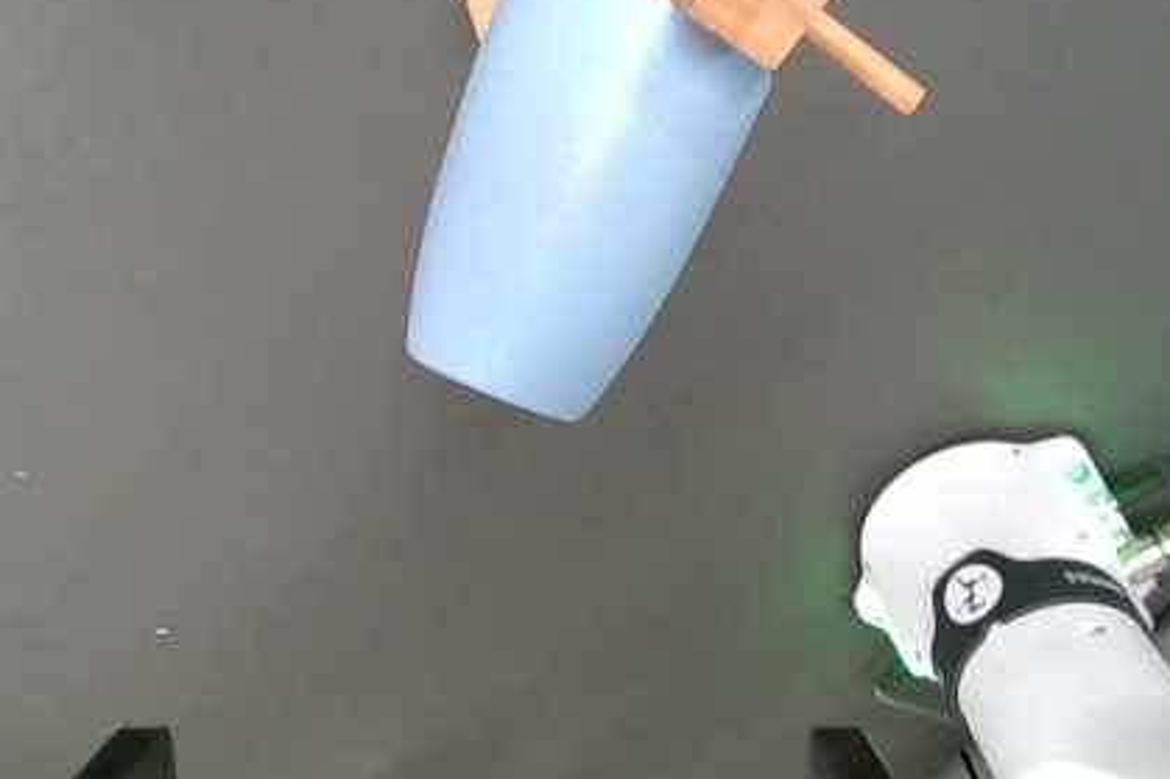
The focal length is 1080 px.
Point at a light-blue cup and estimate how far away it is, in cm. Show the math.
Location: (607, 115)
Opposite edges: (449, 144), (693, 241)
Size in pixels = √((693 − 449)² + (241 − 144)²) = 263 px
Physical size ≈ 7.0 cm
Depth = focal length × physical size / size in pixels = 1080 × 7.0 / 263 = 28.7 cm
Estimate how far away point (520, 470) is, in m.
0.704
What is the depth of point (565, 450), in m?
0.698
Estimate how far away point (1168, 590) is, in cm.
78.2
